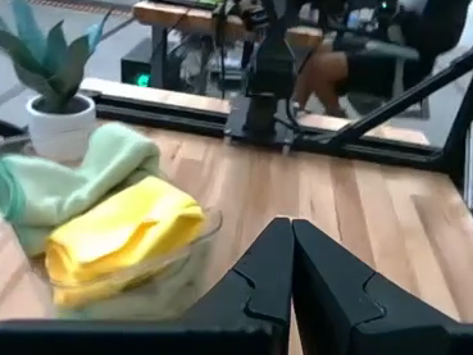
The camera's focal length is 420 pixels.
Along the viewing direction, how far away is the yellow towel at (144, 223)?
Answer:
~39.6 cm.
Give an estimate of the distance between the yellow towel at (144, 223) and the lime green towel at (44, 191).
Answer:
~11.8 cm.
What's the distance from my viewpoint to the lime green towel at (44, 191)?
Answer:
~42.3 cm.
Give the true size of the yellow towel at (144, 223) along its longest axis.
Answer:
~14.7 cm.
